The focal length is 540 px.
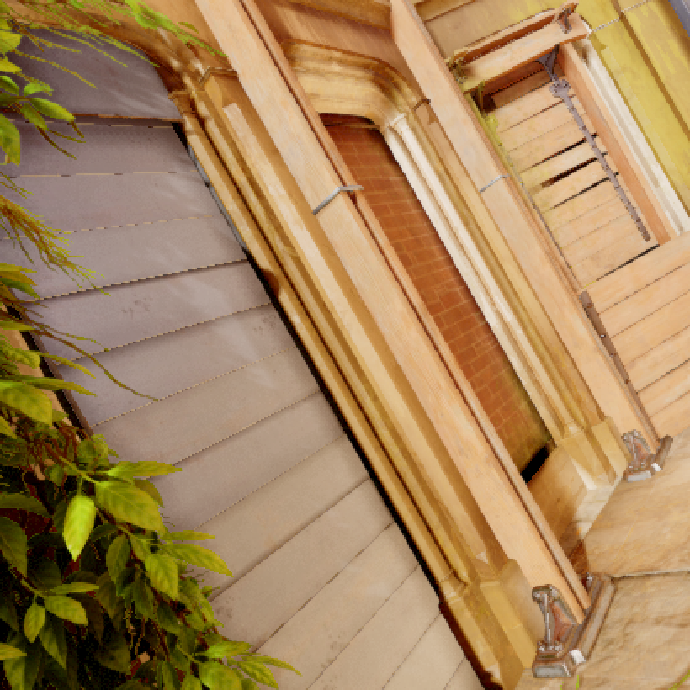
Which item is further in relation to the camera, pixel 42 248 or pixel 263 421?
pixel 263 421

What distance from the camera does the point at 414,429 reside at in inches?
117

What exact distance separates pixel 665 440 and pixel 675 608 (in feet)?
7.61

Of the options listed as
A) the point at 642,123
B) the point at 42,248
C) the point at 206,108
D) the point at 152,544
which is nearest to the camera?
the point at 152,544

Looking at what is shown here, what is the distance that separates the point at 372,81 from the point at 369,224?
2.19 meters

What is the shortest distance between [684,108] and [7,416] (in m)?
5.99

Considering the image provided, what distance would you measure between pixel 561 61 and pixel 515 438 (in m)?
3.76

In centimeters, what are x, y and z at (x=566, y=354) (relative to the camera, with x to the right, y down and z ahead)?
(197, 9, 460)

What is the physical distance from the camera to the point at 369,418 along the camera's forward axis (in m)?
3.01

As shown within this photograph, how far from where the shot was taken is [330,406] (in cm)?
300

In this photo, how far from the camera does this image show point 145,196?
2.84 m

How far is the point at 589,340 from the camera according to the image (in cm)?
450

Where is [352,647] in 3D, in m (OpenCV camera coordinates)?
(0.04, 1.41, 2.44)

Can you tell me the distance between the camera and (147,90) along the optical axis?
9.91 ft

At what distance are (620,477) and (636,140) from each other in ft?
10.9

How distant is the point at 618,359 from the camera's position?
4.68 m

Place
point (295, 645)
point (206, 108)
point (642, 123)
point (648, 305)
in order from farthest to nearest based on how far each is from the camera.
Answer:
point (642, 123) → point (648, 305) → point (206, 108) → point (295, 645)

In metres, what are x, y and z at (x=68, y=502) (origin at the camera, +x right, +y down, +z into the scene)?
(-0.81, 0.47, 1.65)

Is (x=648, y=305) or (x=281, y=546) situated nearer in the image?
(x=281, y=546)

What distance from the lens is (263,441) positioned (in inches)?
104

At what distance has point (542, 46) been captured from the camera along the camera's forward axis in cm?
506

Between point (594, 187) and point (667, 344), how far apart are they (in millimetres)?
1685

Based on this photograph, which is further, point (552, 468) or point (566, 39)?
point (566, 39)
